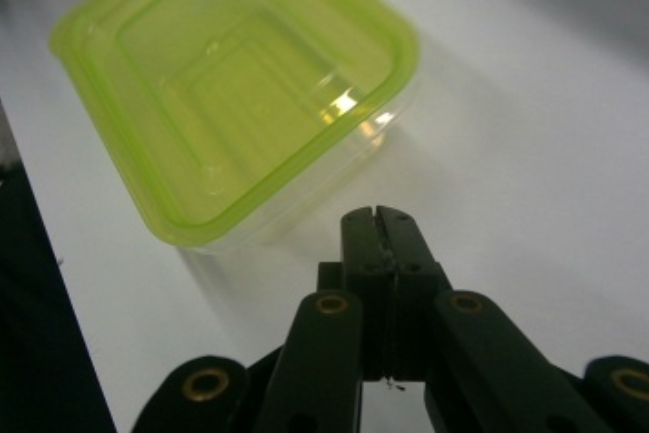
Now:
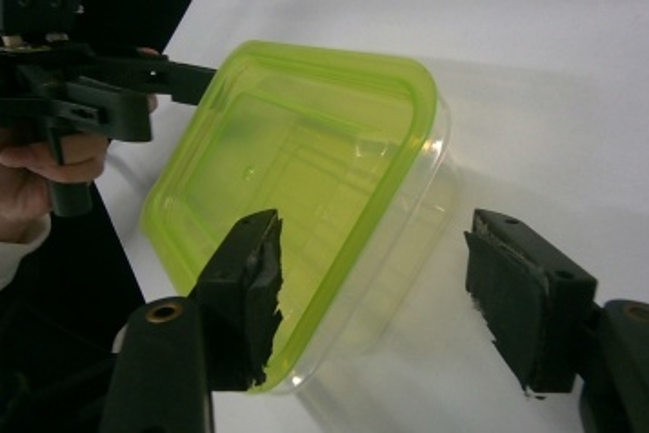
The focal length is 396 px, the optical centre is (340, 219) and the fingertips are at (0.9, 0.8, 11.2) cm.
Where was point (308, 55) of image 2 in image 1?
out of view
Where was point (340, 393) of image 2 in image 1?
[231, 270]
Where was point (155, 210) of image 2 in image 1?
[76, 30]
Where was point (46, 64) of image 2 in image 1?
out of view
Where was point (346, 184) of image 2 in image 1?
[299, 106]
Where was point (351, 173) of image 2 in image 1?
[308, 98]
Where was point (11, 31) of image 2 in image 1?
out of view
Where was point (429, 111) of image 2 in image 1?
[404, 77]
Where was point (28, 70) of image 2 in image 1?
out of view
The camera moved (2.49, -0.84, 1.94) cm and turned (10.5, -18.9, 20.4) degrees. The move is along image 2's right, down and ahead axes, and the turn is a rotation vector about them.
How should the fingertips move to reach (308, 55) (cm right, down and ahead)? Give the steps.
Match in image 1: out of view, so can't triangulate
Depth by eye ≈ 15.6 cm
Right of the camera = (x − centre x) × depth / focal length = (308 − 340) × 15.6 / 396 = -1.3 cm
Down from the camera = (y − centre y) × depth / focal length = (55 − 219) × 15.6 / 396 = -6.5 cm
Offset = (right, down, depth) − fingertips = (-1.3, -6.5, 15.6) − (0.9, 0.8, 11.2) = (-2.2, -7.3, 4.4) cm
Would the fingertips close on that exact spot? no
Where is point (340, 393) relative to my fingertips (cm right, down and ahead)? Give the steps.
Match in image 1: (231, 270)
Lens distortion: small
Without the rotation = (231, 270) rotated by (-10.5, 18.9, -20.4) degrees = (398, 356)
Disparity in x = 398 − 340 = 58 px
Pixels from centre = 398 − 340 = 58 px
Depth = (focal length × move right − pixels from centre × move ahead) / disparity = (396 × 2.49 − 58 × 1.94) / 58 = (986.04 − 112.52) / 58 = 873.52 / 58 = 15.1 cm
Right of the camera = (x − centre x) × depth / focal length = (340 − 340) × 15.1 / 396 = 0.0 cm
Down from the camera = (y − centre y) × depth / focal length = (393 − 219) × 15.1 / 396 = 6.6 cm
Offset = (right, down, depth) − fingertips = (0.0, 6.6, 15.1) − (0.9, 0.8, 11.2) = (-0.9, 5.8, 3.9) cm
Would the fingertips close on that exact spot? no
